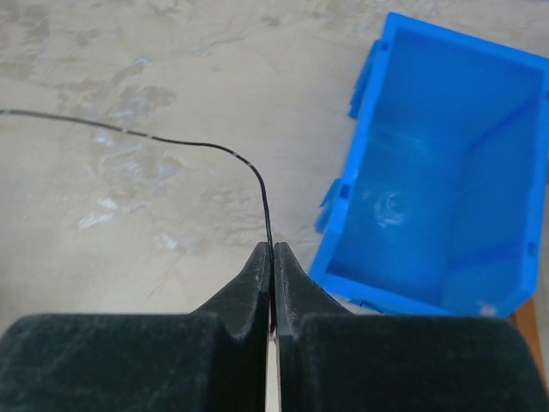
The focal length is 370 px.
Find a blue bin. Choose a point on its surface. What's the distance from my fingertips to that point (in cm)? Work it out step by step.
Where the fingertips would meet: at (272, 250), depth ≈ 15.0 cm
Blue bin: at (429, 222), depth ≈ 38.2 cm
Ahead = object depth − fingertip depth = 38.2 − 15.0 = 23.2 cm
Right of the fingertips ≈ 15.9 cm
Down from the fingertips ≈ -0.4 cm
Straight-line distance = √(ahead² + right² + down²) = √(23.2² + 15.9² + (-0.4)²) = 28.1 cm
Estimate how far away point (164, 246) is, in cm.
36.4
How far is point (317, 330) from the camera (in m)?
0.033
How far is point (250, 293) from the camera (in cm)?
9.2
